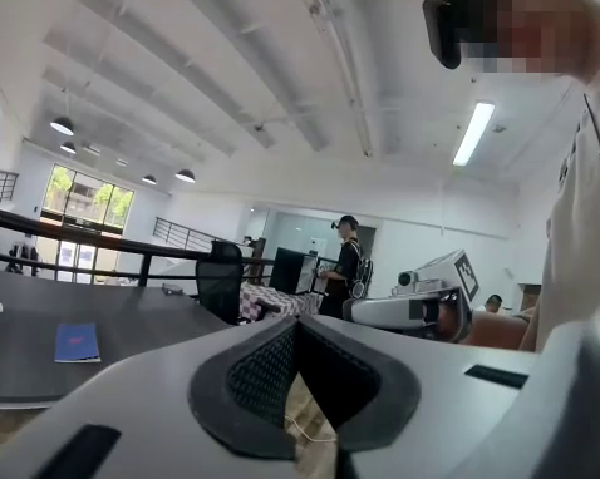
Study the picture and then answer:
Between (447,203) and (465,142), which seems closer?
(465,142)

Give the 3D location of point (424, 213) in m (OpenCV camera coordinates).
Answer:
(2.264, -0.437, 3.056)

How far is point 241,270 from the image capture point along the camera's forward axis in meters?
1.701

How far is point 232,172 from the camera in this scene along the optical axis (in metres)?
5.327

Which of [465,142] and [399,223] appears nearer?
[465,142]

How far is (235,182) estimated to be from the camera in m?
5.232

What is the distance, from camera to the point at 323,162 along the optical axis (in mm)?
4107

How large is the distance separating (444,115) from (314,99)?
6.679 ft

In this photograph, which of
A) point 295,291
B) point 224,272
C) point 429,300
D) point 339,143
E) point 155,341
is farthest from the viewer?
point 339,143

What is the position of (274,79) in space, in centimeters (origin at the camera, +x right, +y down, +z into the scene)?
(-39.2, -244.2, 231.2)

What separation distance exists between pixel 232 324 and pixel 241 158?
5.039 meters

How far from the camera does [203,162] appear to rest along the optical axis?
6.077 metres

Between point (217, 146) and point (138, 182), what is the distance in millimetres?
3988

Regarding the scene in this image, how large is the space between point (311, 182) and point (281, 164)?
1051 millimetres

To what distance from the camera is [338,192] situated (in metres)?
3.875

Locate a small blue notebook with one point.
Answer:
[75,342]

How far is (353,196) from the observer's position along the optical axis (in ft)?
12.223

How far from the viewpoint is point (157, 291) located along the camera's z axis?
1.076 metres
